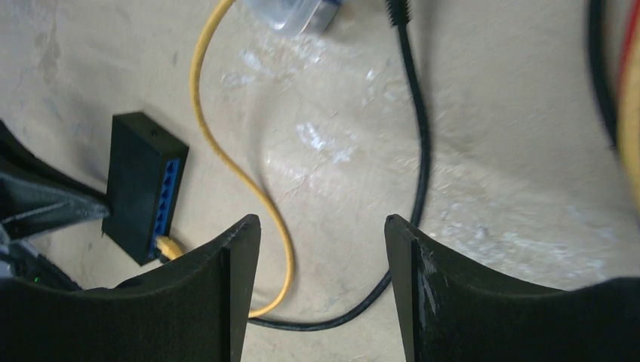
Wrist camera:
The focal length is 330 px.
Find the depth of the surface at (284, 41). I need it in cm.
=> 21.8 cm, roughly.
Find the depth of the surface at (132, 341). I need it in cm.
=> 5.4 cm, roughly.
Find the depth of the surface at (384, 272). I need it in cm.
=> 23.3 cm, roughly.
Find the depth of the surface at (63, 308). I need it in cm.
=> 4.0 cm, roughly.
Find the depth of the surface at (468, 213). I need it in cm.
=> 19.6 cm, roughly.
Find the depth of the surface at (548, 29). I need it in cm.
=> 15.4 cm, roughly.
